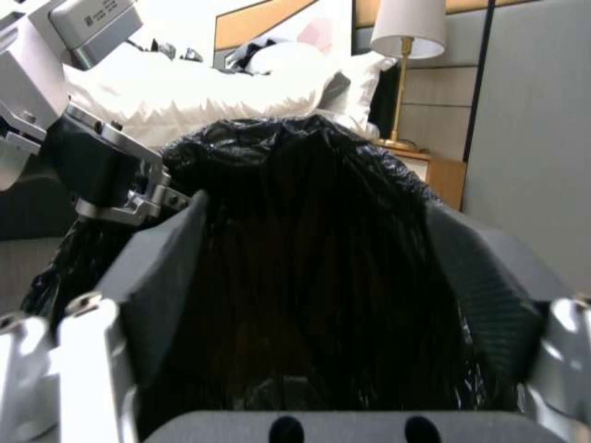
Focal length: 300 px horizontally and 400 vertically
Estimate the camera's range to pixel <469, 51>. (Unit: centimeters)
127.8 cm.
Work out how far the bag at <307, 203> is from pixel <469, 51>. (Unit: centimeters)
139.1 cm.
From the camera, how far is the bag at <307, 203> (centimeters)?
22.9 cm.
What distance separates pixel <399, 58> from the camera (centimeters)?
145.0 cm.
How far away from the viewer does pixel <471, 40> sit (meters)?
1.271 m.
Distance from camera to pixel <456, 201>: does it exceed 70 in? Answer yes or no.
No.
